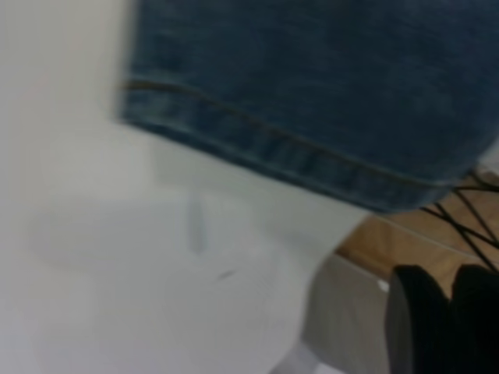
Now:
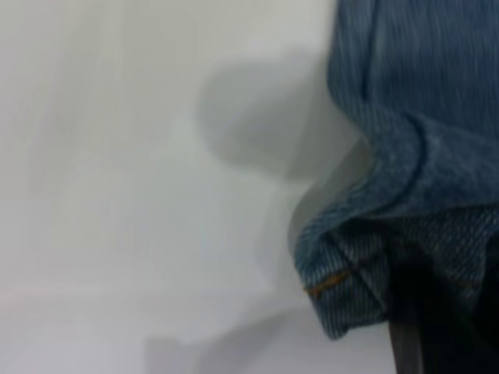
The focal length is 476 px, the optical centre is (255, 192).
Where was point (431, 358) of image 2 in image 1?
on the gripper
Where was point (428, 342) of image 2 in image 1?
on the gripper
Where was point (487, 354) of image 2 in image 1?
on the gripper
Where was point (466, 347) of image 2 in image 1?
on the gripper
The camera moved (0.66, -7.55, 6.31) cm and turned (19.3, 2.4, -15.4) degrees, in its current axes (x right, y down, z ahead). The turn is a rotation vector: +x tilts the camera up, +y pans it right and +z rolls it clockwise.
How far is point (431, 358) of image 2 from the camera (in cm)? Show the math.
In image 1: it moves with the camera, so can't triangulate
Depth by eye ≈ 8.6 cm
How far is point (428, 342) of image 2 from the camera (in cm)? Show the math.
In image 1: it moves with the camera, so can't triangulate
Depth by eye ≈ 9.1 cm
